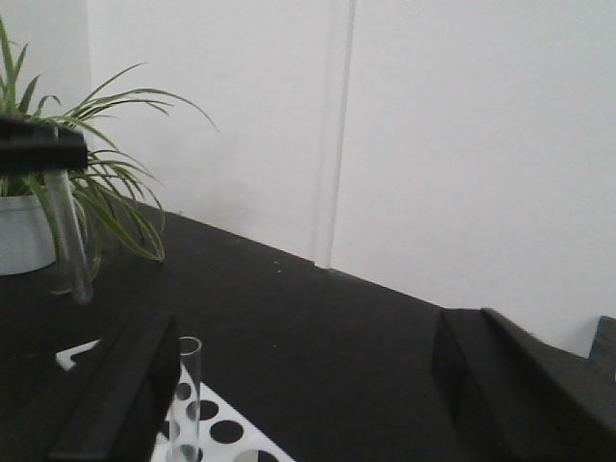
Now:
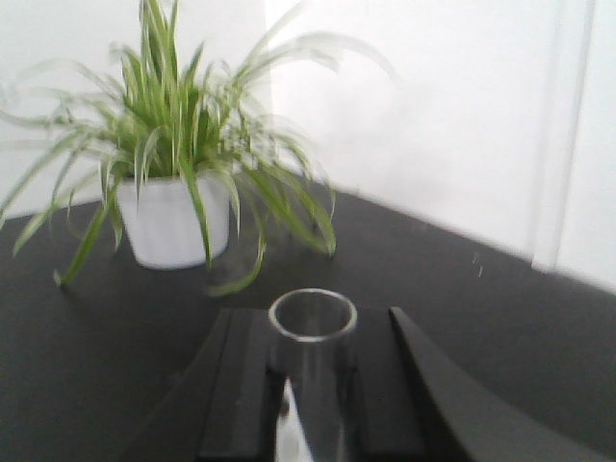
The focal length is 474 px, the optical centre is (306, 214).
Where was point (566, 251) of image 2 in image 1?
[335, 253]
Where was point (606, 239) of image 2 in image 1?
[358, 243]
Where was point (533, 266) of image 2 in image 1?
[315, 264]
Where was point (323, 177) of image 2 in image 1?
[153, 199]
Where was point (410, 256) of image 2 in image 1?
[227, 260]
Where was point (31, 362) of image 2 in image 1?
out of view
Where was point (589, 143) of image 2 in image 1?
[347, 178]
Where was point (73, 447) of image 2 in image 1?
out of view
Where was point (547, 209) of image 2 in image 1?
[323, 223]
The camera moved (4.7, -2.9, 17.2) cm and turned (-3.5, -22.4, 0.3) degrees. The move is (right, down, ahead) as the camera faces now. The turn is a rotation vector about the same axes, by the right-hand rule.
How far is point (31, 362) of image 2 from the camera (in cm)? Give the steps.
In image 1: out of view, so can't triangulate
Depth by eye ~ 48.5 cm
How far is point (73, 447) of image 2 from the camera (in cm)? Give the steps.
In image 1: out of view, so can't triangulate
Depth by eye ~ 38.1 cm
